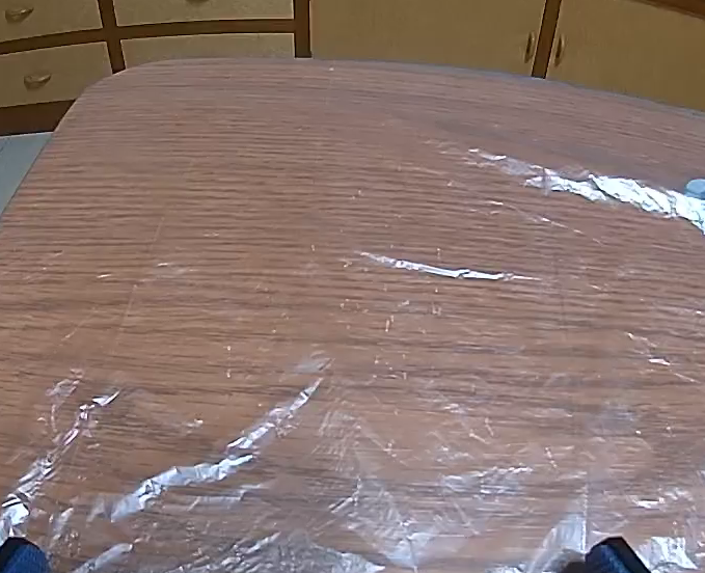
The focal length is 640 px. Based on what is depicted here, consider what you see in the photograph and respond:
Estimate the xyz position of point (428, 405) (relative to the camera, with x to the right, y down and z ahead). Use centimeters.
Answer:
(1.6, 2.5, 13.2)

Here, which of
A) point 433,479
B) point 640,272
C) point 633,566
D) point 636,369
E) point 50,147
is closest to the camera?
point 633,566

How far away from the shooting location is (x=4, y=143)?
5.100ft

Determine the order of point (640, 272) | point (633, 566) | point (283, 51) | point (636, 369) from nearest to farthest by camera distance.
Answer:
point (633, 566) < point (636, 369) < point (640, 272) < point (283, 51)

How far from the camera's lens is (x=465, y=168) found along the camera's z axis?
19.0 centimetres

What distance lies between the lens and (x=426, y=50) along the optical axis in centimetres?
148.1

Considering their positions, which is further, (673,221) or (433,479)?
(673,221)

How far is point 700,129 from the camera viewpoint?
0.226 metres

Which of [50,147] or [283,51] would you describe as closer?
[50,147]

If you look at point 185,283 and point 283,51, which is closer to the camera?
point 185,283

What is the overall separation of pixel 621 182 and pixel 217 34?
4.736ft

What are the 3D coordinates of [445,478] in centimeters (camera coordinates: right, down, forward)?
(1.9, 3.7, 12.0)

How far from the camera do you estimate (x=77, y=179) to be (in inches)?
7.11

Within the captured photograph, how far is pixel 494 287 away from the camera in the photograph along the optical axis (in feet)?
0.514

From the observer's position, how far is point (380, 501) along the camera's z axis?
0.116 meters

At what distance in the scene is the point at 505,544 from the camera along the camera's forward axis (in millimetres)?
111

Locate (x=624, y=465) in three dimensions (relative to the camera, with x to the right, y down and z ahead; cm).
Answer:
(5.9, 3.7, 12.4)

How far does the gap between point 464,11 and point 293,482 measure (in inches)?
58.34

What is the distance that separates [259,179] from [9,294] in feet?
0.251

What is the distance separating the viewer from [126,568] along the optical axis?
103 millimetres

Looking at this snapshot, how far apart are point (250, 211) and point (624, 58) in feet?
5.184

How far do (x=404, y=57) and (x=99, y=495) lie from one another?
1.522m

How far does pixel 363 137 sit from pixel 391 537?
128mm
